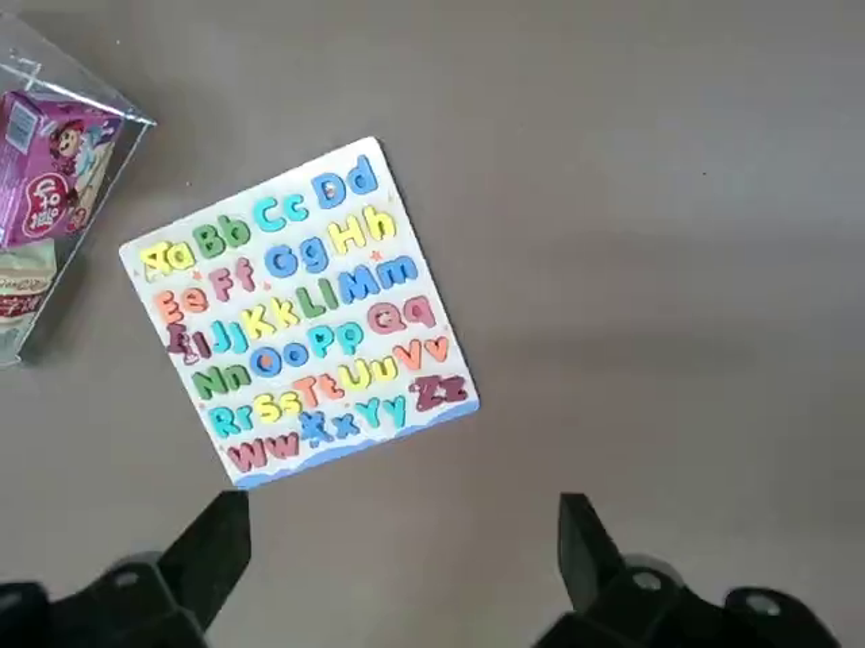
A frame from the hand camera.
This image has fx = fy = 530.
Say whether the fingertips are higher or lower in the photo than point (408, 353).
The fingertips are lower in the photo.
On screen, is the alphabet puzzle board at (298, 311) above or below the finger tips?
The alphabet puzzle board at (298, 311) appears above the finger tips in the picture.
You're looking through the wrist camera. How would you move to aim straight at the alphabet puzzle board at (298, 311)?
Correction is 14.3 centimeters left and 2.1 centimeters up.
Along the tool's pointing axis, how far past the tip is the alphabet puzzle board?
Close to 40.1 centimeters.
